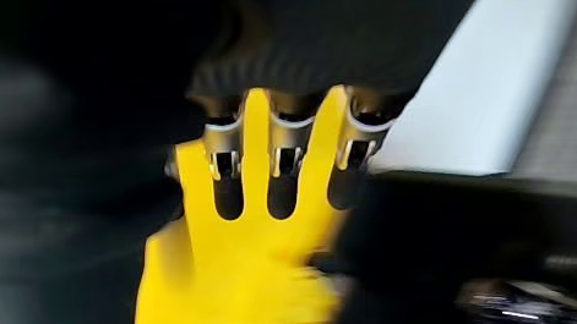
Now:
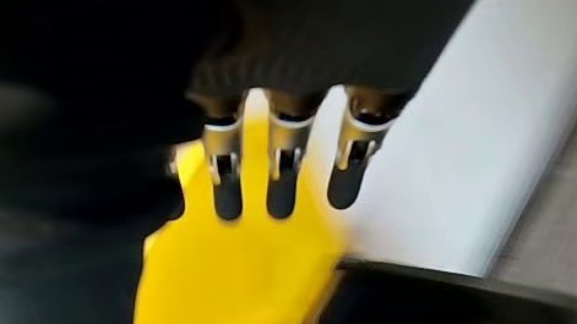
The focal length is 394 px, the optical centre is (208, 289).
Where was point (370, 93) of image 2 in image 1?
on the gripper
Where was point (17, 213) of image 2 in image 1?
on the gripper
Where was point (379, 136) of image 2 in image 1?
on the gripper
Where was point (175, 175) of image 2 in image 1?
on the gripper
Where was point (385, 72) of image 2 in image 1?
on the gripper
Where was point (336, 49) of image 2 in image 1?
on the gripper
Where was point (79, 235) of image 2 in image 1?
on the gripper
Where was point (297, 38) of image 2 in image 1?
on the gripper
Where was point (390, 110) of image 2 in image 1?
on the gripper
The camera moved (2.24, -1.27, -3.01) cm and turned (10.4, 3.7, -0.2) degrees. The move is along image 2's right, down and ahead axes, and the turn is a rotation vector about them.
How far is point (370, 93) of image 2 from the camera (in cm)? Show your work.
Same point in image 1: it moves with the camera, so can't triangulate
Depth by eye ~ 8.9 cm
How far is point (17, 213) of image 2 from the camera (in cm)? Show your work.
Same point in image 1: it moves with the camera, so can't triangulate
Depth by eye ~ 5.9 cm
